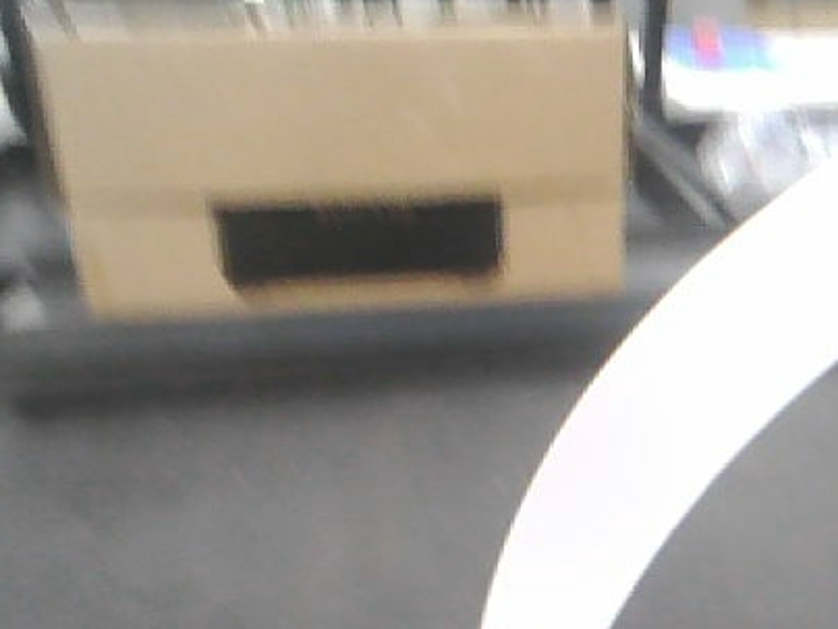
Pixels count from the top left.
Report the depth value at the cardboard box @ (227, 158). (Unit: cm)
79.7 centimetres from the camera.
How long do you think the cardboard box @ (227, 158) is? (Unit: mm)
Roughly 442 millimetres at its longest.
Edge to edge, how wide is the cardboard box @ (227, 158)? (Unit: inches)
8.4 inches wide.
